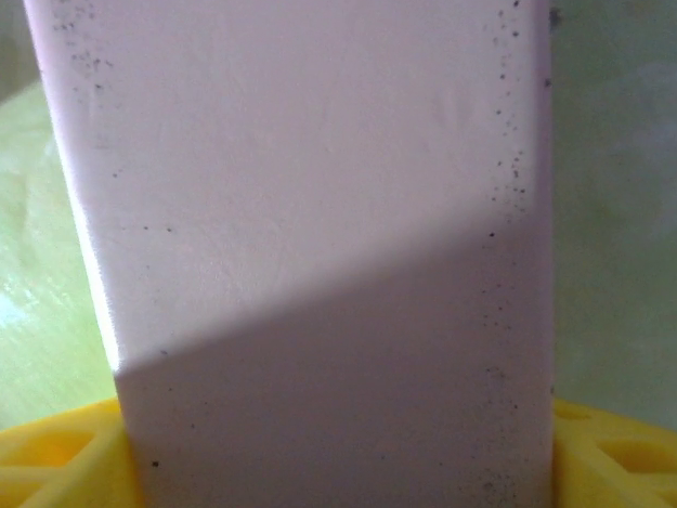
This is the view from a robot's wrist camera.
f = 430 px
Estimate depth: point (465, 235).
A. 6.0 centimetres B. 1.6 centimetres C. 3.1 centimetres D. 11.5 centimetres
A
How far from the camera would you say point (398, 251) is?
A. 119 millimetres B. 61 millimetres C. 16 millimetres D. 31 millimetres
B
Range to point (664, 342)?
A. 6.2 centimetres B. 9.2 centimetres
B
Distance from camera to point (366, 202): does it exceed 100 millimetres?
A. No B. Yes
A
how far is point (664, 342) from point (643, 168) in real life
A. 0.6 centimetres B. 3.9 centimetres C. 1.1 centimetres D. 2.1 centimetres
B
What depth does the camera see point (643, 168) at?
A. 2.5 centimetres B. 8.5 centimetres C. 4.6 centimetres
B
